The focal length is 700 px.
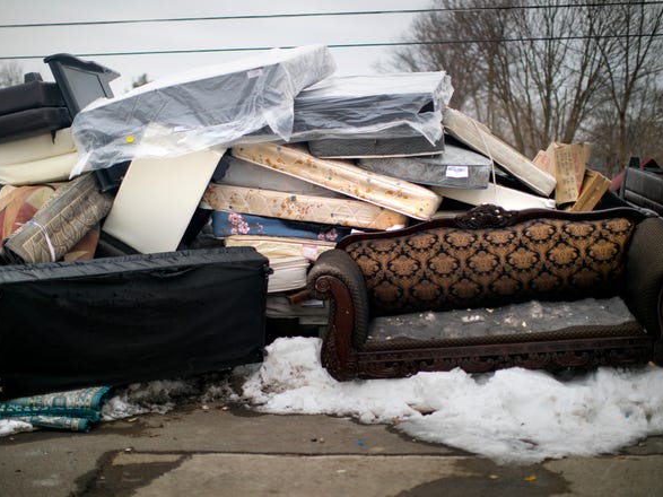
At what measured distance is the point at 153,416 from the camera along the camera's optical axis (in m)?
3.72

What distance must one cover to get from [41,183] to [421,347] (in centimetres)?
302

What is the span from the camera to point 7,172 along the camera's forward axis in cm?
500

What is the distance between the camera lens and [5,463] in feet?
10.1

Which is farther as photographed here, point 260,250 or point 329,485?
point 260,250

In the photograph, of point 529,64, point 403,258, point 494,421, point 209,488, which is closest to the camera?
point 209,488

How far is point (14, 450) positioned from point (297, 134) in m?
2.55

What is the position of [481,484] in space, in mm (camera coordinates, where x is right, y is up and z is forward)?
(585, -917, 2724)

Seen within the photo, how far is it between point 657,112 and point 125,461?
19.2 m

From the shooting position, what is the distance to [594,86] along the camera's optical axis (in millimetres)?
21020

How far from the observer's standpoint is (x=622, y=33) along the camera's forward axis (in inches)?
785

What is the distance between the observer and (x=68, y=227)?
4.39 meters

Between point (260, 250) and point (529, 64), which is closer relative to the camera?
point (260, 250)

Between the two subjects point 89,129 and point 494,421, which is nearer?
point 494,421

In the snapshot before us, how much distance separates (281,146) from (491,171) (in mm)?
1436

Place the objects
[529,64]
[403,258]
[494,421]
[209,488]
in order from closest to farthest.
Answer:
[209,488] → [494,421] → [403,258] → [529,64]

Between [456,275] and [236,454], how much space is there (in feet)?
5.57

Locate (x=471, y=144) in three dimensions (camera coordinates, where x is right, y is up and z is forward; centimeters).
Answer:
(99, 74, 494)

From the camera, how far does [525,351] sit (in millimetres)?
3713

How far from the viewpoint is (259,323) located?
13.4ft

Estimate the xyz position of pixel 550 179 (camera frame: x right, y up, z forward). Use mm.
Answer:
(1524, 483, 4877)

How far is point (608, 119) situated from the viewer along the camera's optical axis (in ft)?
68.7

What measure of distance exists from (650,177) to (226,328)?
3961mm
